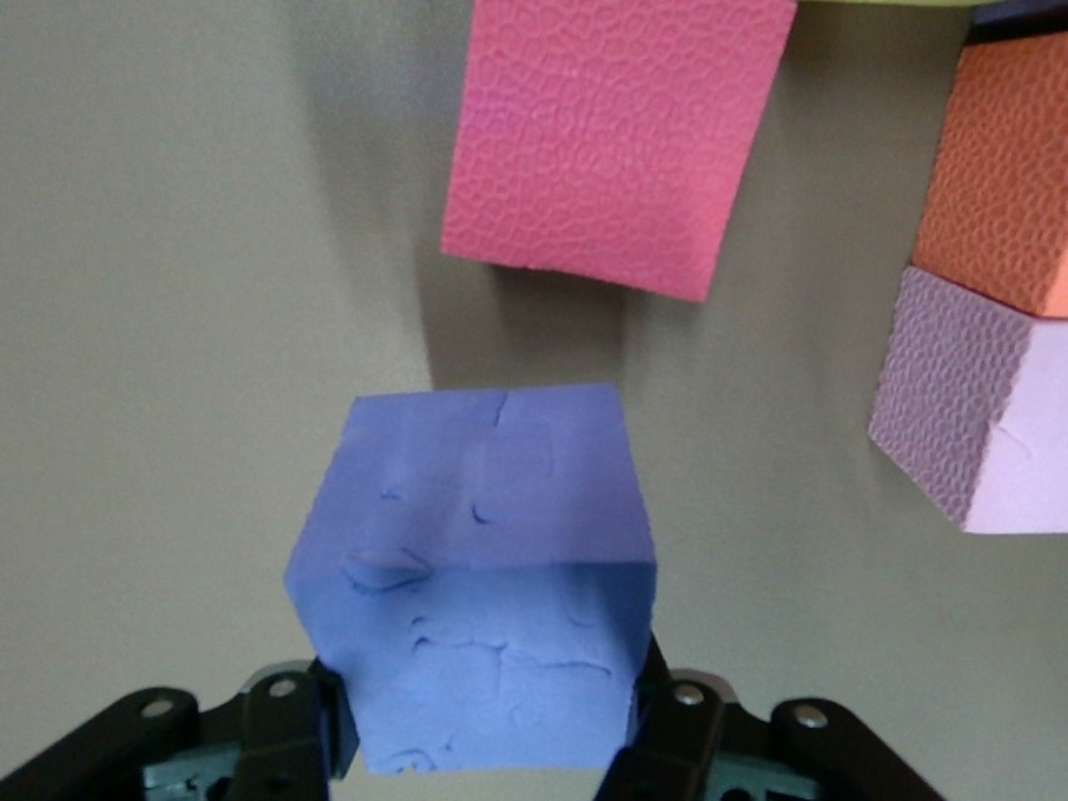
If a flash went off at the camera, which object would its light reach last, the purple block near (970,416) or the purple-blue block near (473,571)?
a: the purple-blue block
b: the purple block
b
When a scanner sweeps this picture from top to bottom, does it reach the purple block near (970,416) later than the purple-blue block near (473,571)?
a: yes
b: no
b
If the purple block near (970,416) were knocked straight sideways toward the closer of the photo's left and right edges, which edge would it head for, right or left?
a: right
b: left
a
If the photo were rotated 180 degrees, would the purple block near (970,416) be to the left or right of the purple-blue block near (473,571)?
a: left
b: right
a
Judging sizes from this photo as if everything were the same distance away, would you overestimate or underestimate the size of the purple block near (970,416) relative to the purple-blue block near (473,571)?
a: underestimate
b: overestimate
a
